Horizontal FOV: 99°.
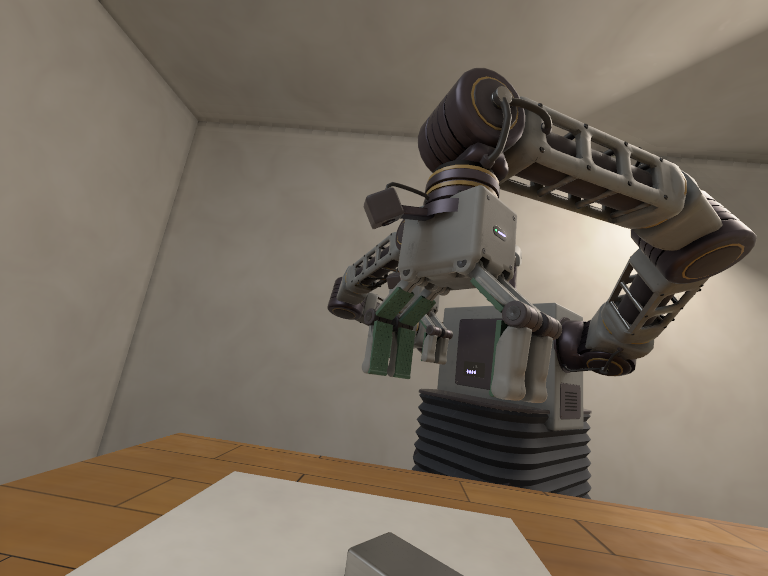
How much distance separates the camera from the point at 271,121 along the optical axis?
2.517m

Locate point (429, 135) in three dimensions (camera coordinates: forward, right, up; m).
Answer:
(0.301, 0.042, 0.140)

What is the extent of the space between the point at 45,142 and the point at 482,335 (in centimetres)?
220.2

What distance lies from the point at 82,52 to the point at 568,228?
299.5cm

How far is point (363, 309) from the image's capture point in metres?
0.971

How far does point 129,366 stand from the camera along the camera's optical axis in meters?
2.189

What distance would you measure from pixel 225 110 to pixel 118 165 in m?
0.865

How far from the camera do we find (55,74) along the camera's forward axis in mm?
1606

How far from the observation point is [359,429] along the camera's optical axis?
2.016 metres

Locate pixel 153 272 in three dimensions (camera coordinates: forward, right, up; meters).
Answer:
(2.339, -1.639, 0.110)

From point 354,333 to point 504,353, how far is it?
199.7 cm

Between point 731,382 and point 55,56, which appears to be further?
point 731,382

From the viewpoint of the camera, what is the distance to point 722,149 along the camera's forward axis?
219.5cm

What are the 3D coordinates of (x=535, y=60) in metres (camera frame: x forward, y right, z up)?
(1.766, 0.814, 1.222)

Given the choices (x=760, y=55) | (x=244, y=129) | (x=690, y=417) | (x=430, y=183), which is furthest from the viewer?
(x=244, y=129)

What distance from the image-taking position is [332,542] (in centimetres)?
28.3

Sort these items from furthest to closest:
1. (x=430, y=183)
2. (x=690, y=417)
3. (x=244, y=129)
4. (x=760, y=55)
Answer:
(x=244, y=129)
(x=690, y=417)
(x=760, y=55)
(x=430, y=183)

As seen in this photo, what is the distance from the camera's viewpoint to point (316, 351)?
2142 mm

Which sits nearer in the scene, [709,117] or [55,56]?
[55,56]

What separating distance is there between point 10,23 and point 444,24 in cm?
193.4

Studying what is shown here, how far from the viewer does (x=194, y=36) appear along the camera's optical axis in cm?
189.6

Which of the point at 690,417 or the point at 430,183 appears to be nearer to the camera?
the point at 430,183

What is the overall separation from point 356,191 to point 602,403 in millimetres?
2102
